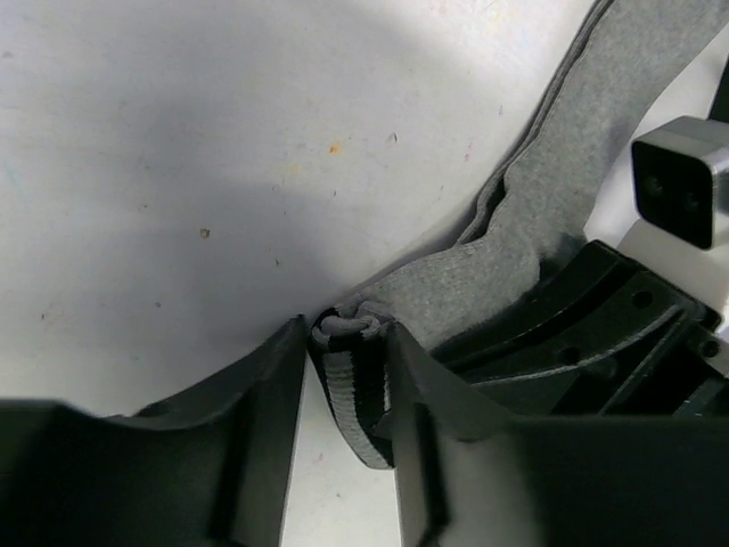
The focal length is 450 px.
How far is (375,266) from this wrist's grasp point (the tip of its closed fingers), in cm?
2.5

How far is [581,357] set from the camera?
162mm

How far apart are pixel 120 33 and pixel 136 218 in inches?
1.50

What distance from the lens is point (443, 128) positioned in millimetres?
145

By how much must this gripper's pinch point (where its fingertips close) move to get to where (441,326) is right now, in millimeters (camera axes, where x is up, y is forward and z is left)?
(-2, 28, -37)

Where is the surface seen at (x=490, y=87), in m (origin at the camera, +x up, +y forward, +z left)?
(0.063, 0.149, -0.043)

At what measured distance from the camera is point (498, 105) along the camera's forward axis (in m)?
0.155

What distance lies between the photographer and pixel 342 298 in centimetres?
15.4

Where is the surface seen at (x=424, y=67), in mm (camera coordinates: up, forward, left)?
(61, 130, -18)

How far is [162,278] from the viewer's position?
113 mm

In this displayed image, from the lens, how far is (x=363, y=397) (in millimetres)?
155

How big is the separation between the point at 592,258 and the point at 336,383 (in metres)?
0.119

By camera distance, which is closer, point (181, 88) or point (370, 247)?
point (181, 88)

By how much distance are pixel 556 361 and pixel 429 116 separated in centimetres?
10.0

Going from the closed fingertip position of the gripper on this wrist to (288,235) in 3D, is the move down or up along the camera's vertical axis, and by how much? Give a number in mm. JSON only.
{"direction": "up", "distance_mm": 30}

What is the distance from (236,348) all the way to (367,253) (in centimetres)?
5.2

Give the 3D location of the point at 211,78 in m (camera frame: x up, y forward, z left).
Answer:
(0.044, 0.098, 0.034)

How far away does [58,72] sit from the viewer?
82 millimetres

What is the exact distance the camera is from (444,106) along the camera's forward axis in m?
0.141

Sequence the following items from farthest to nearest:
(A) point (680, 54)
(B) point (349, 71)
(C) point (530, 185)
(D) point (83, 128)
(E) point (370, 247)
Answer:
(A) point (680, 54) → (C) point (530, 185) → (E) point (370, 247) → (B) point (349, 71) → (D) point (83, 128)

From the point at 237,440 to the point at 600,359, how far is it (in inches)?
5.55

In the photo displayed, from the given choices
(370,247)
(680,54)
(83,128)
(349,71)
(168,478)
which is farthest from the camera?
(680,54)

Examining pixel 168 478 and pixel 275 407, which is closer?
pixel 168 478

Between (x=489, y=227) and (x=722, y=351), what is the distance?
0.090 meters

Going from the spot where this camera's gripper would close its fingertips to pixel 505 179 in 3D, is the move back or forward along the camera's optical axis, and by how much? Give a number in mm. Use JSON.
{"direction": "forward", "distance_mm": 22}

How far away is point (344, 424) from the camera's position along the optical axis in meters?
0.162

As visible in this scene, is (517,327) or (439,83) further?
(517,327)
